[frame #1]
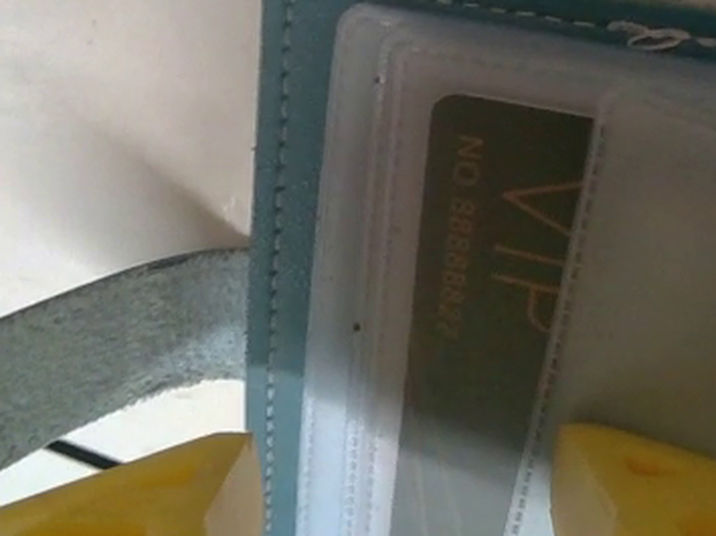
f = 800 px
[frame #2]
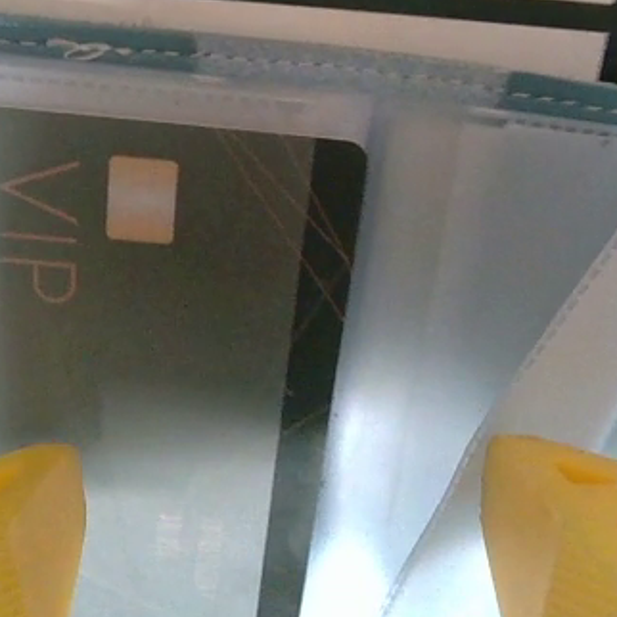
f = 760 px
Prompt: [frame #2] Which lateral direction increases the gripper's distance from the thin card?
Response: right

